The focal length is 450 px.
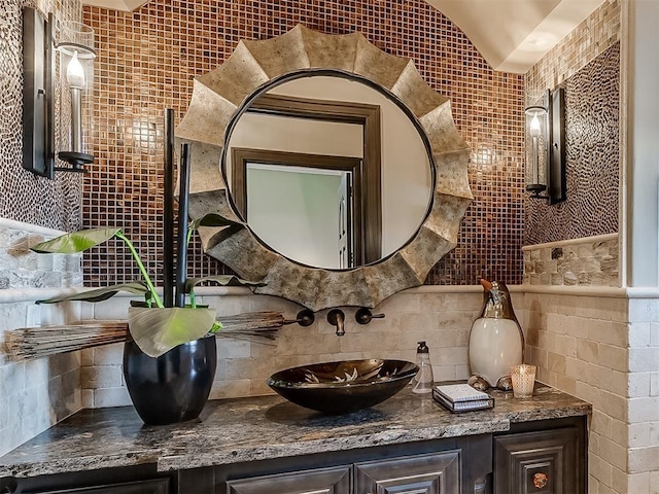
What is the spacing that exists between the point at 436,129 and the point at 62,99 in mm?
1400

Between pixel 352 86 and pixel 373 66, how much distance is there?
12cm

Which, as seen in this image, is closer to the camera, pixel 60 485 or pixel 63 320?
pixel 60 485

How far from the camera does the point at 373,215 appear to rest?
187 centimetres

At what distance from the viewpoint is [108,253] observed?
1.67 m

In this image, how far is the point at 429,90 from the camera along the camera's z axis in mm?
1947

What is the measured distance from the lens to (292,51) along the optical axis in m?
1.80

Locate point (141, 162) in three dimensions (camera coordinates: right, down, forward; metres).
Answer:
(-0.72, -0.32, 1.72)

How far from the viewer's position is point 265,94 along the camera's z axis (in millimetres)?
1791

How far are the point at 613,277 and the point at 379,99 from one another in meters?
1.11

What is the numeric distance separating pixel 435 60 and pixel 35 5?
151 cm

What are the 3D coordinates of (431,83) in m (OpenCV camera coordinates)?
(0.45, -0.72, 2.00)

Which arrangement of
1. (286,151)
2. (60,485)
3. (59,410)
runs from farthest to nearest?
(286,151), (59,410), (60,485)

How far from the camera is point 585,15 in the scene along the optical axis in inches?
67.6

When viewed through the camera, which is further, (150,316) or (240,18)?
(240,18)

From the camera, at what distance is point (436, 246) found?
190 centimetres

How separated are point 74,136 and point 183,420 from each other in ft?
3.18

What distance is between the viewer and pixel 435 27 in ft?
6.61

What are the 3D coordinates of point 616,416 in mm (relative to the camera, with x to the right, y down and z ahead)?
(945, 558, 1485)

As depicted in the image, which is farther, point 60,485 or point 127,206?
point 127,206

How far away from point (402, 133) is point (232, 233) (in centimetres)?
83

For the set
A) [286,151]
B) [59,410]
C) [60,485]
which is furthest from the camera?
[286,151]

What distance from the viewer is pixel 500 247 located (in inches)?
80.3
